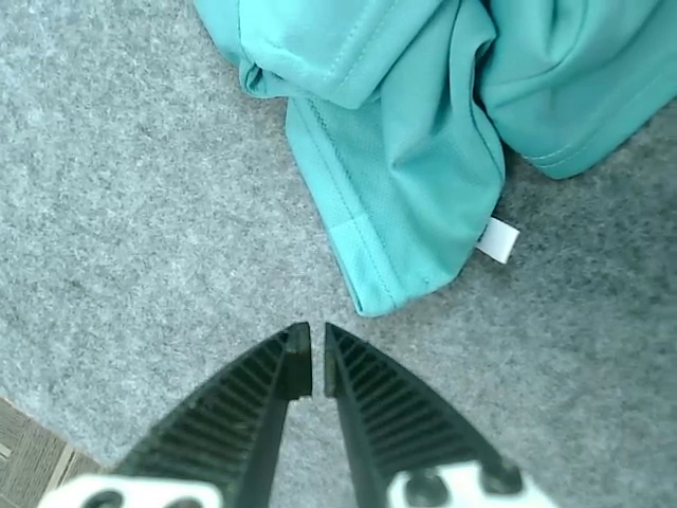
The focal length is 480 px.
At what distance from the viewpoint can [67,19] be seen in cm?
21.5

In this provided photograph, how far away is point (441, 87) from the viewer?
6.20 inches

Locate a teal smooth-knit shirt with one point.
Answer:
(423, 159)

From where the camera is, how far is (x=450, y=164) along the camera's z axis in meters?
0.177

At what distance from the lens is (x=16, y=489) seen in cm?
109.1

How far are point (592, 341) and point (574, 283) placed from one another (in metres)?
0.024

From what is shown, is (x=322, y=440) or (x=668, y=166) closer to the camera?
(x=668, y=166)

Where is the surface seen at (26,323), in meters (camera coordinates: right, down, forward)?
(-0.155, 0.034, 0.240)

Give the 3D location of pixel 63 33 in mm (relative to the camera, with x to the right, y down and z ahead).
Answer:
(-123, -100, 216)

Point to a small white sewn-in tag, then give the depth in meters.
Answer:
(497, 241), 0.177 meters

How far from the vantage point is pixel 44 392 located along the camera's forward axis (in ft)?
0.794

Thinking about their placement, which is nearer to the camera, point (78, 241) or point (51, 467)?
point (78, 241)

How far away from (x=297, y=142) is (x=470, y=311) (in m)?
0.099

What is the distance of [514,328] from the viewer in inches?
7.61

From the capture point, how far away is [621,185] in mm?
179

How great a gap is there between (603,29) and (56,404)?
281 millimetres

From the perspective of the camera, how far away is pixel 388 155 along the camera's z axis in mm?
175
